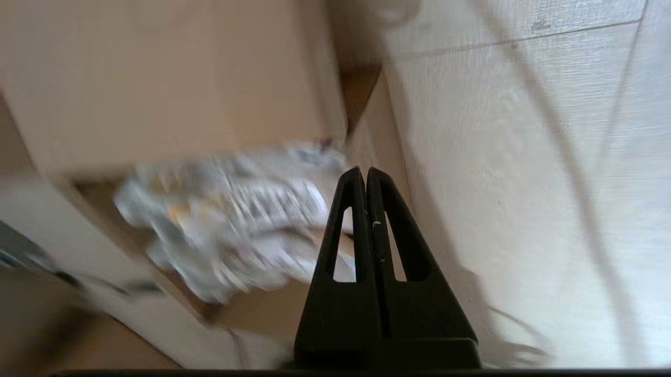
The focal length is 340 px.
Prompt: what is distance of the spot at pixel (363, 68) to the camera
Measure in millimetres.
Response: Depth: 331 millimetres.

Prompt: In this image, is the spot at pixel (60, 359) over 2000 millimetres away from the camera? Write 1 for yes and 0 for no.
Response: 0

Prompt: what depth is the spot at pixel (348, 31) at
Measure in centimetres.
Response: 31.3 centimetres or so.

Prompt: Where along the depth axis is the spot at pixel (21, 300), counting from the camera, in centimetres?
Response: 92.1 centimetres, roughly.

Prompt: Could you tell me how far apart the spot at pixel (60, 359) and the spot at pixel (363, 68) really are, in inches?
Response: It's about 45.9 inches.

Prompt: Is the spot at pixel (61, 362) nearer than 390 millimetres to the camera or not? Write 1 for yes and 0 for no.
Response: 0

